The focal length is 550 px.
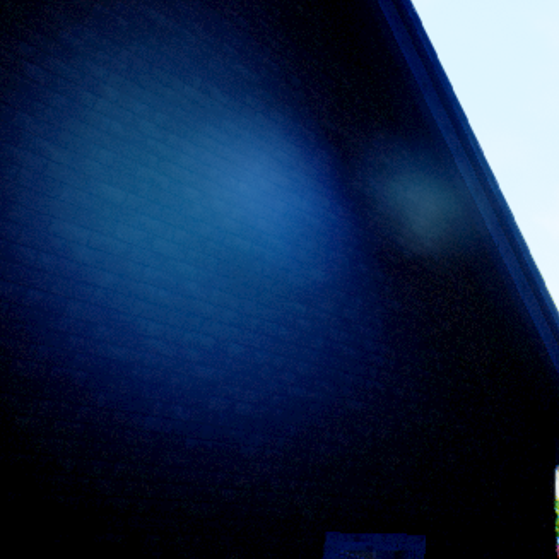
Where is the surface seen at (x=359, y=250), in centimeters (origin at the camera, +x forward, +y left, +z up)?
(437, -66, 24)

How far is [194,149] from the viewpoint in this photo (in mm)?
3566

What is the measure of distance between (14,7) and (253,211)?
180cm

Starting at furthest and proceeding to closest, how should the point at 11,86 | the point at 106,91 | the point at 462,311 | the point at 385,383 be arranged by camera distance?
the point at 462,311
the point at 385,383
the point at 106,91
the point at 11,86

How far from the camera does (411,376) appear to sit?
457 cm

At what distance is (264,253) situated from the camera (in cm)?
381

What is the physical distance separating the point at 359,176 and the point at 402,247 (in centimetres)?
74

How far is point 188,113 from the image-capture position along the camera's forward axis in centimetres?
357

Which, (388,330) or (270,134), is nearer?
(270,134)

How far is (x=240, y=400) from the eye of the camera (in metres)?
3.60

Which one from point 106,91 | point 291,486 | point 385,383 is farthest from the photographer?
point 385,383

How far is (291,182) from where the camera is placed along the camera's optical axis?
4.02 m

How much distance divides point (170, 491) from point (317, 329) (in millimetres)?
1368

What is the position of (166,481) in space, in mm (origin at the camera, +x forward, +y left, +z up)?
(3291, 583, -1067)

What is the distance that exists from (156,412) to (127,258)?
2.84 feet

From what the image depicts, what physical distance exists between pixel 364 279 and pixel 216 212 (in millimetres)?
1396

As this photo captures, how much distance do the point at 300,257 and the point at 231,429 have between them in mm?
1222

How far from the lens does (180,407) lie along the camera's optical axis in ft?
11.1

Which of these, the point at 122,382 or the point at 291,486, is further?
the point at 291,486

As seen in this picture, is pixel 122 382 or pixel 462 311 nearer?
pixel 122 382

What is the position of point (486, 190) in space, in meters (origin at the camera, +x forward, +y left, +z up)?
(4.63, -1.85, 0.79)

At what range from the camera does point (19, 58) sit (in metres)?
3.00

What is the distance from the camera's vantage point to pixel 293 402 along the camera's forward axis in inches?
151
